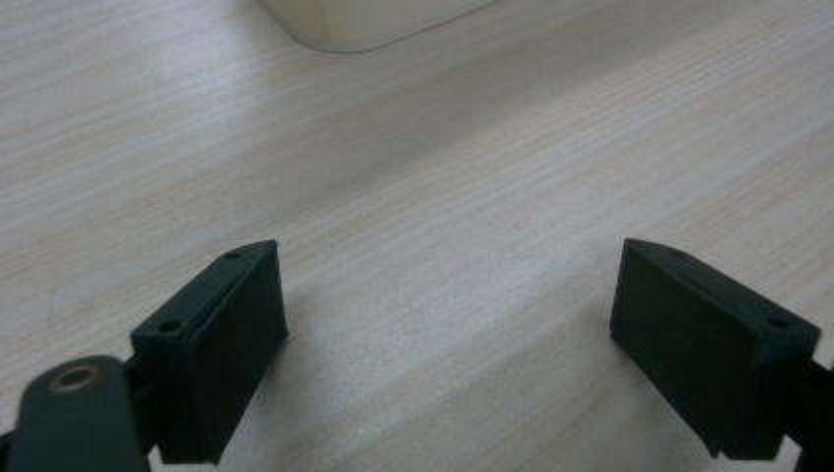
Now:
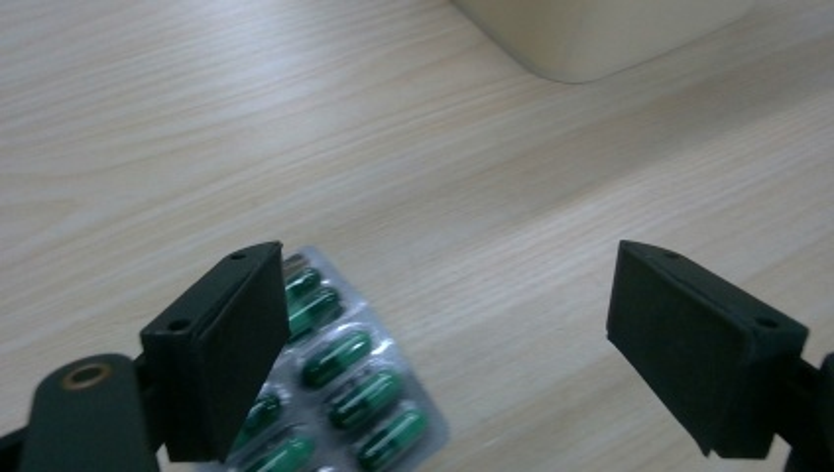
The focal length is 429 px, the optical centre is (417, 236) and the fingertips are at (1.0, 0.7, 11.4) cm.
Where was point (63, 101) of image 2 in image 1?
out of view
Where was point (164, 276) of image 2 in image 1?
out of view
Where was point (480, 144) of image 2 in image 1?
[204, 140]
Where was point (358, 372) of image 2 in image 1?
out of view
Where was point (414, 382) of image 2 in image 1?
out of view
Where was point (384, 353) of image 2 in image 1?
out of view
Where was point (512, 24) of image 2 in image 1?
out of view
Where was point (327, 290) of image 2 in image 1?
out of view
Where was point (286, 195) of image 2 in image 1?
out of view
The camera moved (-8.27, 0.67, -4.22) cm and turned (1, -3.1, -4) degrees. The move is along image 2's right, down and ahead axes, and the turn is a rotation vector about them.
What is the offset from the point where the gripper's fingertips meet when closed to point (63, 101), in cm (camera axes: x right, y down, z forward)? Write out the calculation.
In image 1: out of view, so can't triangulate
Depth ~ 19.0 cm
Right of the camera ~ -15.9 cm
Down from the camera ~ -6.1 cm
Offset = (right, down, depth) - fingertips = (-15.9, -6.1, 19.0) - (1.0, 0.7, 11.4) = (-16.9, -6.8, 7.6) cm
Between the fingers? no
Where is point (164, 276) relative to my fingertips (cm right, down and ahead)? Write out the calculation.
In image 1: out of view, so can't triangulate
Depth ~ 14.7 cm
Right of the camera = (x - centre x) * depth / focal length = (164 - 417) * 14.7 / 429 = -8.7 cm
Down from the camera = (y - centre y) * depth / focal length = (276 - 236) * 14.7 / 429 = 1.4 cm
Offset = (right, down, depth) - fingertips = (-8.7, 1.4, 14.7) - (1.0, 0.7, 11.4) = (-9.7, 0.7, 3.3) cm
Between the fingers? no
